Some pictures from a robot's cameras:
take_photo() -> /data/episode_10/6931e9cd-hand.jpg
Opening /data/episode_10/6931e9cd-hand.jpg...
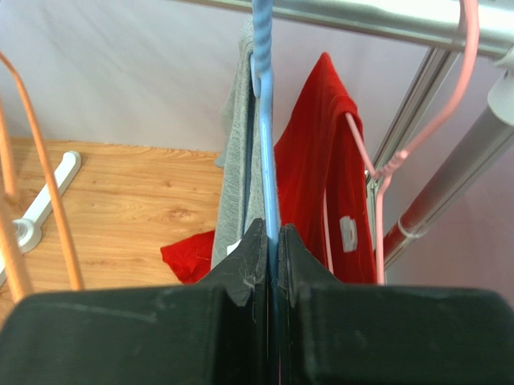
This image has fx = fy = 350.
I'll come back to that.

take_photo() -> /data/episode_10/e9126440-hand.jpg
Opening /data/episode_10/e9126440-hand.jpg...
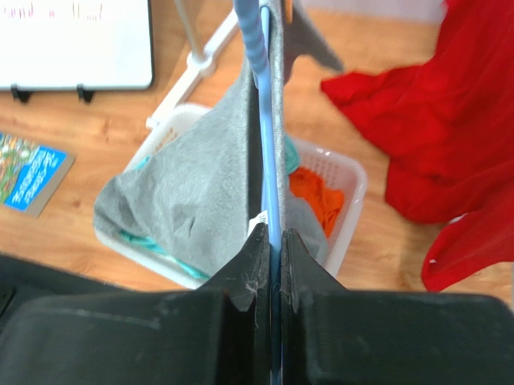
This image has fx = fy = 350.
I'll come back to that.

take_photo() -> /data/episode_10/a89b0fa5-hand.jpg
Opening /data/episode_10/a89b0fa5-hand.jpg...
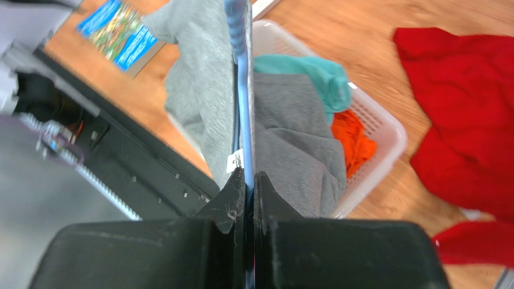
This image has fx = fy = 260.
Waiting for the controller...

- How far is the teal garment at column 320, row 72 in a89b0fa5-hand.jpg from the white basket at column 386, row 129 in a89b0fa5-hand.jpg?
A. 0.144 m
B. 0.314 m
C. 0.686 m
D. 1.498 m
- A.
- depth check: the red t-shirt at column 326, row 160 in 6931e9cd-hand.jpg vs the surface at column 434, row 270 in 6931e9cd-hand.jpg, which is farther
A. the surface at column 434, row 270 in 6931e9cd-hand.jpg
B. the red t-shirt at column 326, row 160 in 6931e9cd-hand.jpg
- A.
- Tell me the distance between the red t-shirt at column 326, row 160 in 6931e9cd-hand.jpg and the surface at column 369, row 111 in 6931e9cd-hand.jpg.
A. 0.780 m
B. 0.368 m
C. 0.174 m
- B.
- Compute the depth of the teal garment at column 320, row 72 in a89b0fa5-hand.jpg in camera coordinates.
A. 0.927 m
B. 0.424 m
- B.
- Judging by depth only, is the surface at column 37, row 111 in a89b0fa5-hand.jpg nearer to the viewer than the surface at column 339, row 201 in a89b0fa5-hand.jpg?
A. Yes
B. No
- B.
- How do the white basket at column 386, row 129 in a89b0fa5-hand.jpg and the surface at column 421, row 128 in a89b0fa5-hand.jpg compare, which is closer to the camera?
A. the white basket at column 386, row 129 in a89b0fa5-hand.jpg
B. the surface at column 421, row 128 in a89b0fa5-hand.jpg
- A.
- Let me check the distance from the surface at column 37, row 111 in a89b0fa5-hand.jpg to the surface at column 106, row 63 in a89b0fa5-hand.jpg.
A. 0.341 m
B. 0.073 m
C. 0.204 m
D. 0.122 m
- C.
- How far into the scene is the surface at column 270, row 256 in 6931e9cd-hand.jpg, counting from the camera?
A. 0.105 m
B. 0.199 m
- A.
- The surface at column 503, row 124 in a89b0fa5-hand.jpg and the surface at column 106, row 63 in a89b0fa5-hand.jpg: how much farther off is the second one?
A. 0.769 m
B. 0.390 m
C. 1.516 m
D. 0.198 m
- D.
